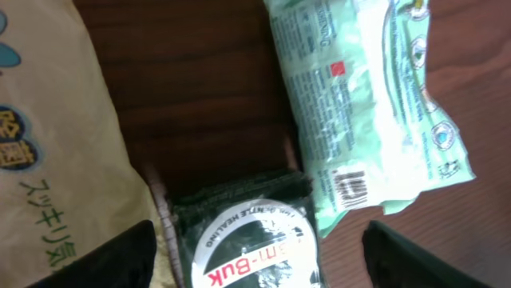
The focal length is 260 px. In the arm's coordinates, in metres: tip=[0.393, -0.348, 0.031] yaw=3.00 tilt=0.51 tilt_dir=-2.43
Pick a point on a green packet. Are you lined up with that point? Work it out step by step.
Green packet: pixel (245, 222)
Going straight down, the gripper lands at: (245, 225)
Offset right in the picture ≈ 0.000 m
Offset up in the picture ≈ 0.001 m
Picture right, in the arm's axes = (cos(yaw), sin(yaw)) = (cos(3.00), sin(3.00)) = (-0.990, 0.141)
Picture up, in the arm's axes = (-sin(yaw), cos(yaw)) = (-0.141, -0.990)
Move = offset right × picture right + offset up × picture up = 0.000 × (-0.990, 0.141) + 0.001 × (-0.141, -0.990) = (0.000, -0.001) m
Target = tip + move = (0.393, -0.348) + (0.000, -0.001) = (0.393, -0.349) m
Length of the move = √(0.000² + (-0.001)²) = 0.001 m
Lined up (within 0.02 m)? 0.001 < 0.02, so yes
